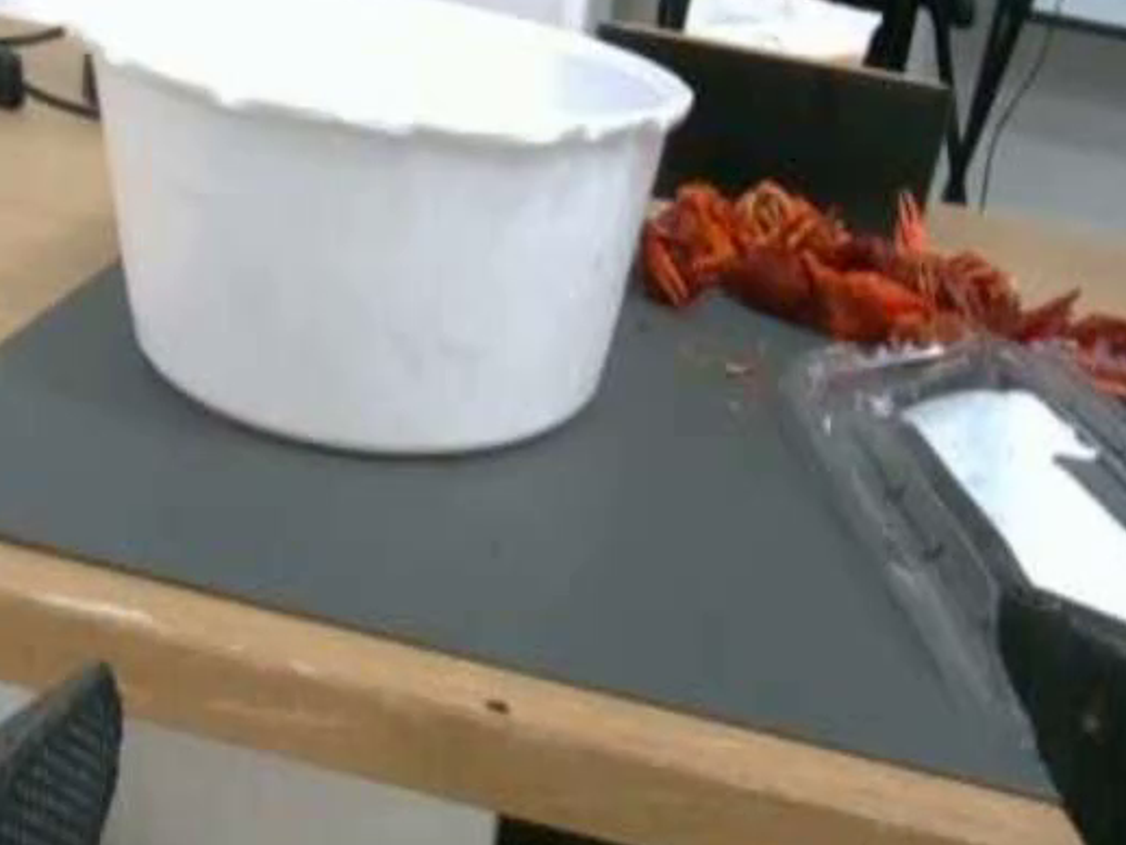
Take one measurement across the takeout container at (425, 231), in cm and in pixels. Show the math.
True span ≈ 18.0 cm
Edges: (107, 157), (626, 279)
Apparent span = sqrt((626 - 107)^2 + (279 - 157)^2) = 533 px
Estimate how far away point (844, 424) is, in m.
0.39
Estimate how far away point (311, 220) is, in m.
0.31
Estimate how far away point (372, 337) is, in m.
0.33
